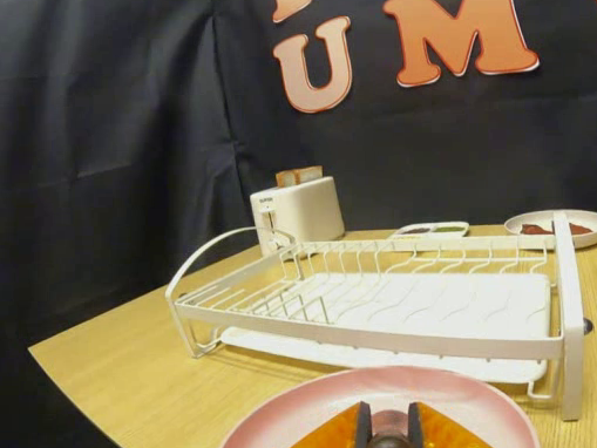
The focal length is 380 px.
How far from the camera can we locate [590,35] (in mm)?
541

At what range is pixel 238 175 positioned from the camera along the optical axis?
1231 mm

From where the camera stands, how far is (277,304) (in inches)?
19.54

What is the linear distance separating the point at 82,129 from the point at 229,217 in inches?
22.52

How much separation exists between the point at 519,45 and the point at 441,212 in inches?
19.37

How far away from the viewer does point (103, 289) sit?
1.018 metres

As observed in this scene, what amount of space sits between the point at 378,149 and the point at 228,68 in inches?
26.14

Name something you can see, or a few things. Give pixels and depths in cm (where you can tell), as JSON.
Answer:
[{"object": "dish rack", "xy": [386, 306], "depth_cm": 43.1}, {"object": "pink plate", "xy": [280, 418]}]

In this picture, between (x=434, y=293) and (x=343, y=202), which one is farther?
(x=343, y=202)

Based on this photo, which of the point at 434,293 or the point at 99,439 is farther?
the point at 99,439

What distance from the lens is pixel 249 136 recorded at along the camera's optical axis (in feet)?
3.933

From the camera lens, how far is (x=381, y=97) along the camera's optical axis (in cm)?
89.0

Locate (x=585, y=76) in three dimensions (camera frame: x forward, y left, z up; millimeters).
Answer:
(577, -565, 374)

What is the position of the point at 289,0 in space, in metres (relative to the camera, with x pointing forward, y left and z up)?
(1.004, 0.076, 0.790)

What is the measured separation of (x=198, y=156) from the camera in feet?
3.875

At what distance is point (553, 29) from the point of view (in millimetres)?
592

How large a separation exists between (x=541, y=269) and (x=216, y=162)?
1022 mm

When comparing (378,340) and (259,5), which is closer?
(378,340)
